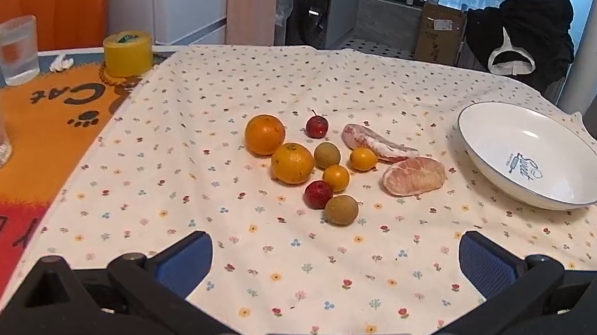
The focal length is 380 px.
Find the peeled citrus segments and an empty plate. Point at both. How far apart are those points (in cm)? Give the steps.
Peeled citrus segments: at (414, 178), depth ~ 36.4 cm
Empty plate: at (588, 157), depth ~ 41.4 cm
Difference in the image plane ~ 25.5 cm
Depth difference = 41.4 - 36.4 = 5.0 cm
Straight-line distance = sqrt(difference in the image plane**2 + depth difference**2) = sqrt(25.5**2 + 5.0**2) = 26.0 cm
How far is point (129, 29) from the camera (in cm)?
97.1
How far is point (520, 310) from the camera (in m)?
0.07
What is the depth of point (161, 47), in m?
0.60
